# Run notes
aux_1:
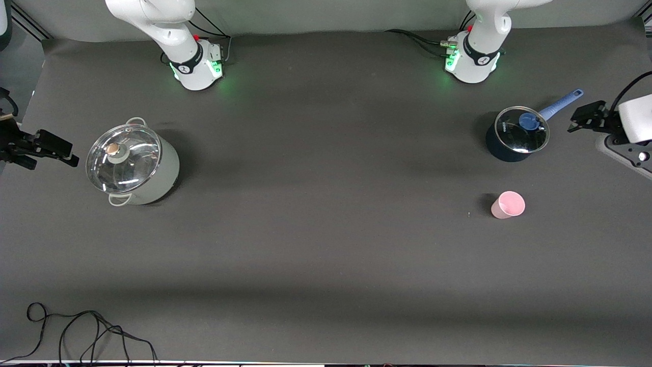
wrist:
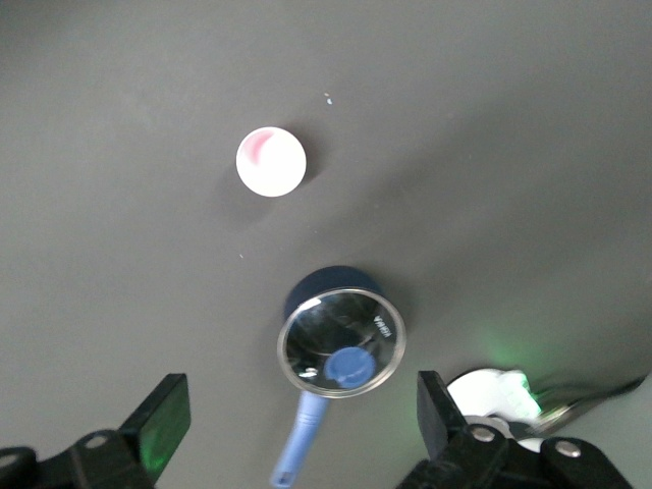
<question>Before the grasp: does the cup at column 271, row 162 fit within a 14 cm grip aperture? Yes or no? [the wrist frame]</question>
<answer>yes</answer>
